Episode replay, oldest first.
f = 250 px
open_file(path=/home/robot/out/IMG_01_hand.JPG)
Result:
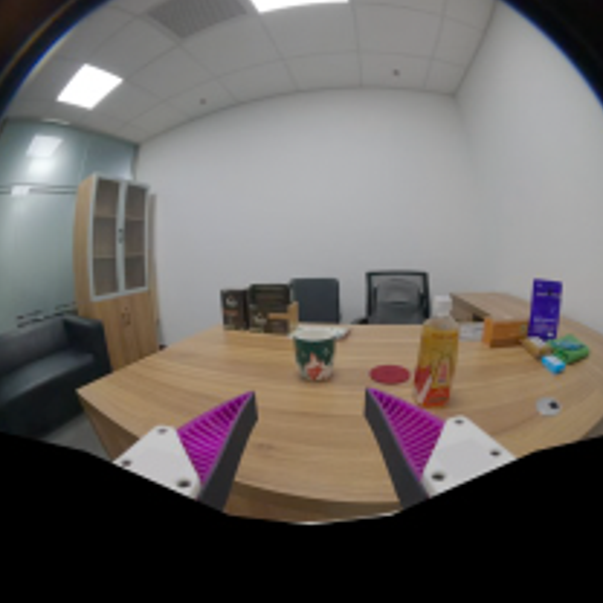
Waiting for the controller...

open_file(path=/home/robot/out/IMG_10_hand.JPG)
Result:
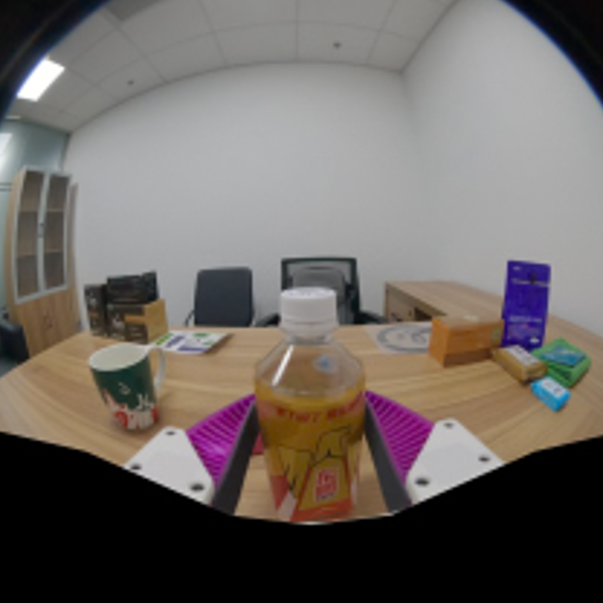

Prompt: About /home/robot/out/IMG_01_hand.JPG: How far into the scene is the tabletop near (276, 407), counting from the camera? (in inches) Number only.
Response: 16.2

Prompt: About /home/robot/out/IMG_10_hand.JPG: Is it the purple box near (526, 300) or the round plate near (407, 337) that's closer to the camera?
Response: purple box

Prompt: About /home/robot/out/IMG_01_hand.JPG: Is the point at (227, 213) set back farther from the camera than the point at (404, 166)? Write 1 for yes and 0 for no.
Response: 1

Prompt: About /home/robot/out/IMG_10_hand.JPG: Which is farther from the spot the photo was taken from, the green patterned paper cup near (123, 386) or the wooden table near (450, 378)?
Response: wooden table

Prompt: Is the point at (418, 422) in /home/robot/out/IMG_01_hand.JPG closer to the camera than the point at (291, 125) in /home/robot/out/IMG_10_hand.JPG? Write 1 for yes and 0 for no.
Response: 1

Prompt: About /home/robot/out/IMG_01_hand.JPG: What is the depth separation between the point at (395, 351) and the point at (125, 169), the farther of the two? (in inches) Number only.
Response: 56.0

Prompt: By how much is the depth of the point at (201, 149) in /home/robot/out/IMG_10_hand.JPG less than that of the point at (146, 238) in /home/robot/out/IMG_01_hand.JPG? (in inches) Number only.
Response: 26.0

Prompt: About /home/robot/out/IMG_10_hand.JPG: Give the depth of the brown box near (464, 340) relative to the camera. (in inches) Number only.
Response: 15.2

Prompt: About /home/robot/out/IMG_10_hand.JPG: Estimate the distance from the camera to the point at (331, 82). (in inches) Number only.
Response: 56.3

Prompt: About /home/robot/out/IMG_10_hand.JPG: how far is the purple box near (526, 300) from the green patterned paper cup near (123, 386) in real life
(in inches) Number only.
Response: 27.3

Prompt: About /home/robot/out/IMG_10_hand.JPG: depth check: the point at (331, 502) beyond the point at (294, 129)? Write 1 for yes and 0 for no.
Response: 0

